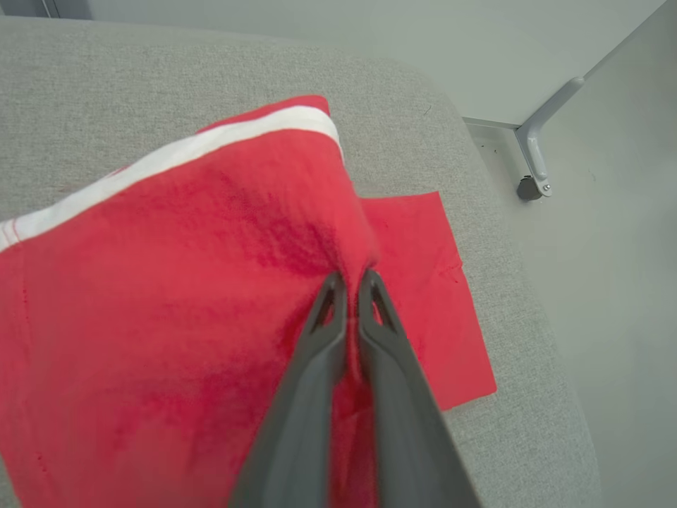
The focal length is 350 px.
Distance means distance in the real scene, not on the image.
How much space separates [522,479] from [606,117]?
155.3 centimetres

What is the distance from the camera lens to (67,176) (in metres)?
0.20

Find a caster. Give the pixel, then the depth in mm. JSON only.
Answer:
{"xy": [528, 189], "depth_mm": 971}

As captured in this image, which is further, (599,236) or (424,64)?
(599,236)

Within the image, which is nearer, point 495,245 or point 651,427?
point 495,245

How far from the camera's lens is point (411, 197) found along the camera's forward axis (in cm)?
24.6

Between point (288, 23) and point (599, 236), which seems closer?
point (288, 23)

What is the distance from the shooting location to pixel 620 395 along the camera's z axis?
32.59 inches

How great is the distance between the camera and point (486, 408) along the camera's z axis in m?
0.23

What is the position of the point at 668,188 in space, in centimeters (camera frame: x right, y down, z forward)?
(122.5, -24.3, 126.2)

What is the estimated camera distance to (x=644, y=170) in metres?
1.26

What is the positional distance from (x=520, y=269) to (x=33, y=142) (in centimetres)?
35.1

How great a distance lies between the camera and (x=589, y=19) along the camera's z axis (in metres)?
0.66

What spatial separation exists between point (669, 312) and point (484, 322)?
1175mm

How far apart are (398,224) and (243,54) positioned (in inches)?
8.19

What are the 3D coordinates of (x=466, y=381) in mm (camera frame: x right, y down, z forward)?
(79, 79, 215)

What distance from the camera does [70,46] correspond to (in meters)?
0.25

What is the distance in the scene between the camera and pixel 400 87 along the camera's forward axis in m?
0.36
